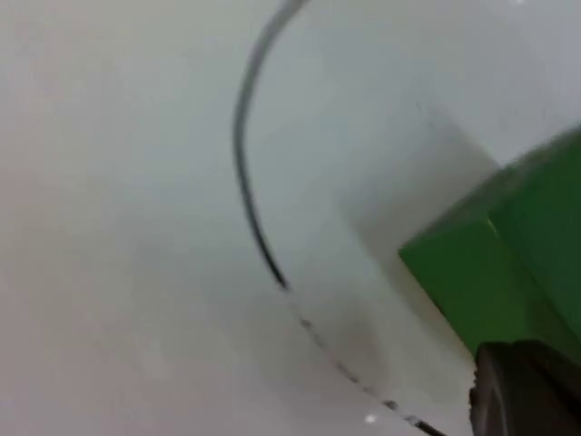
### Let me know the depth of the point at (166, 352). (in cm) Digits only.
15.8

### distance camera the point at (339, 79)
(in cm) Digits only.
18.3

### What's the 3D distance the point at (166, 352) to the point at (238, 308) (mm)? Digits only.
23

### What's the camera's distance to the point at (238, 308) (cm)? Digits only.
16.4

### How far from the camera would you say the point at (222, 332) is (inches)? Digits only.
6.4

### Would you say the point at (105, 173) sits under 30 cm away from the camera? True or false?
true

